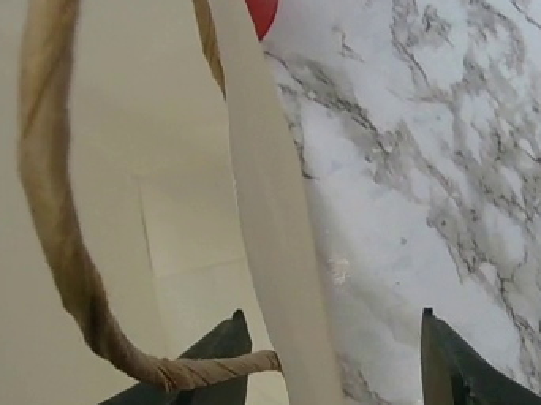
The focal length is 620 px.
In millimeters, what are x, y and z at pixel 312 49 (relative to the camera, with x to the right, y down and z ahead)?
(31, -107, 449)

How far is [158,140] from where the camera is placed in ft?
1.37

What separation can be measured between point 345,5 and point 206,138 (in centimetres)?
14.1

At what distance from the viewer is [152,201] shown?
0.44 m

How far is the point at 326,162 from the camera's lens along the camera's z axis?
429 millimetres

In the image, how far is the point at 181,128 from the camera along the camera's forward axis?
1.351 feet

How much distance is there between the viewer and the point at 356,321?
0.40 metres

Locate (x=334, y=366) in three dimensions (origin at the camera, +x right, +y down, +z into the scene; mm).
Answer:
(41, 106, 395)

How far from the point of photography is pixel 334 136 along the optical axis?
43.2 cm

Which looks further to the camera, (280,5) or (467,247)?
(280,5)

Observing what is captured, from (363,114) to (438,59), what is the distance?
0.221 ft

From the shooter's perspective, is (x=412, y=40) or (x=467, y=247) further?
(x=412, y=40)

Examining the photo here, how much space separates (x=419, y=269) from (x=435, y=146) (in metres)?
0.09

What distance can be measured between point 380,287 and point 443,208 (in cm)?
6.9

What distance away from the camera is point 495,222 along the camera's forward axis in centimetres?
40.1

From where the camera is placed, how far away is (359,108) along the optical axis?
0.43m

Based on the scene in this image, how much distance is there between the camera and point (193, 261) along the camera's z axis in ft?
1.40

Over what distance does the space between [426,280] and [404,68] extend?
0.15 metres

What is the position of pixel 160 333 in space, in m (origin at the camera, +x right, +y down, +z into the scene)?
(-0.072, 0.086, 0.417)

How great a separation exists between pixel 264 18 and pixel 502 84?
17.1cm
